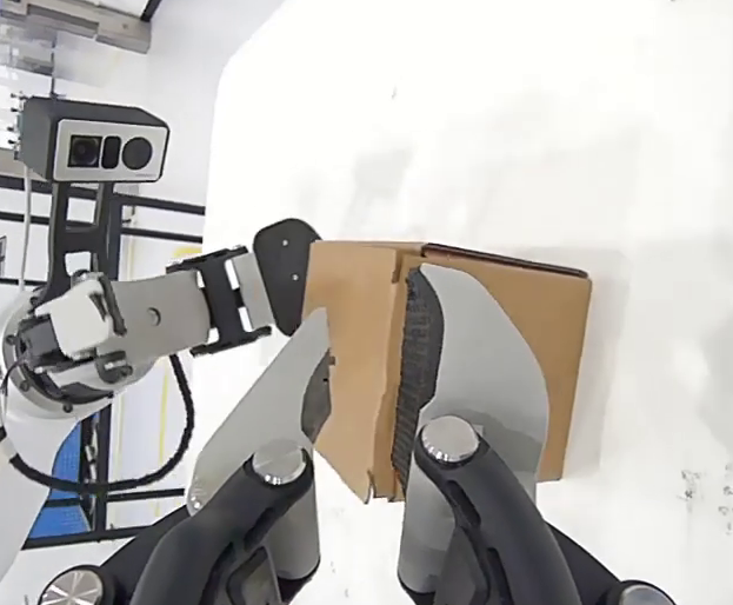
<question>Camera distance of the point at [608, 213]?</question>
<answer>20.9 cm</answer>
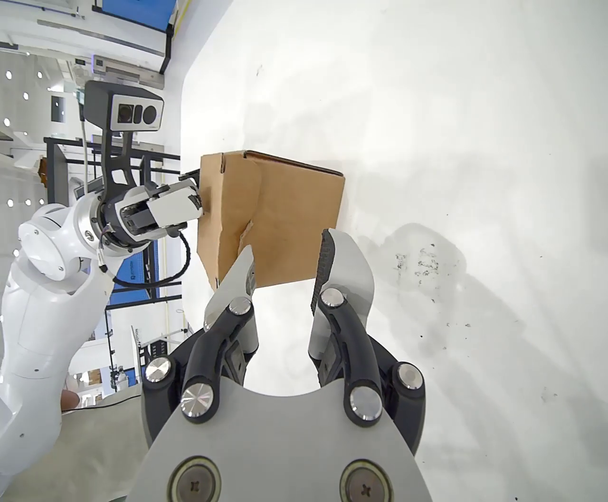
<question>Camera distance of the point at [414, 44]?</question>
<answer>11.9 cm</answer>
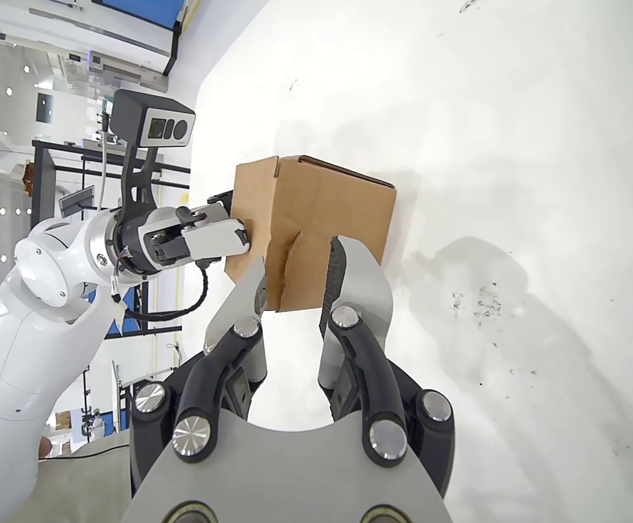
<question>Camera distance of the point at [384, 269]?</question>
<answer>18.7 cm</answer>
